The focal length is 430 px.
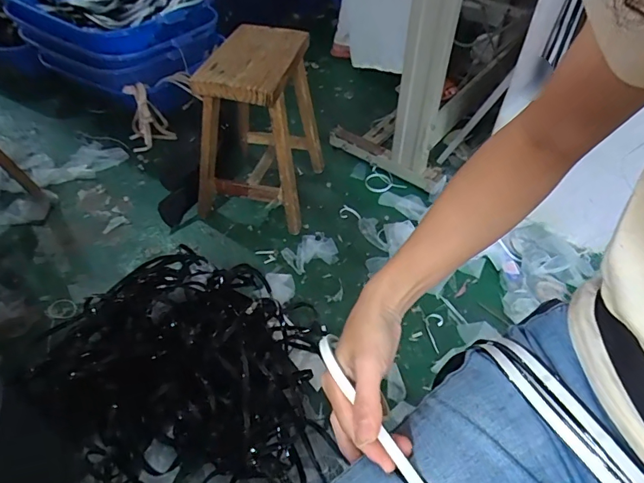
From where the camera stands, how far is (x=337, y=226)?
1.268 meters

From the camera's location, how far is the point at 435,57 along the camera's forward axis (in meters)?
1.048

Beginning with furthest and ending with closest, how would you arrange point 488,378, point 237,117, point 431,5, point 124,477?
point 237,117, point 431,5, point 124,477, point 488,378

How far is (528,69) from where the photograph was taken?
3.137ft

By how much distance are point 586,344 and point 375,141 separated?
121.9cm

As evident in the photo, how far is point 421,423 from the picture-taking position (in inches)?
13.21

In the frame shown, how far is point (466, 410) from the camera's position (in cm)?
32.8

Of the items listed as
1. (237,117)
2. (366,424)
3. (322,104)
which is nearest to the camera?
(366,424)

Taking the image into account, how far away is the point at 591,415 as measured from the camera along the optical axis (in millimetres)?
296

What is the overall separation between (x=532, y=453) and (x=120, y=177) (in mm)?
1436

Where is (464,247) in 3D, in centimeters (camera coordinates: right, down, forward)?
(12.3, 0.5, 37.2)

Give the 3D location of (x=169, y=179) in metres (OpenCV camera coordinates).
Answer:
(-0.474, -0.194, 1.341)

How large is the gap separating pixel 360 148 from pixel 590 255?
739 millimetres

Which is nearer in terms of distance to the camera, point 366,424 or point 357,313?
point 366,424

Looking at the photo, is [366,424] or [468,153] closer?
[366,424]

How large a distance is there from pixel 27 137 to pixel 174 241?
858 millimetres

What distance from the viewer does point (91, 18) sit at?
1.604 metres

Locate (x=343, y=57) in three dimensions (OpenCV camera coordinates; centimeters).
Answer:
(9.6, -82.3, 192.3)

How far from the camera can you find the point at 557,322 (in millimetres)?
366

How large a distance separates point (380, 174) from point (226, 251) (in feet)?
1.833

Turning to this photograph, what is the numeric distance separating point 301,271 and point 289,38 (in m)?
0.604

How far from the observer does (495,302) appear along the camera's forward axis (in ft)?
3.600

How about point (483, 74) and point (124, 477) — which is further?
point (483, 74)
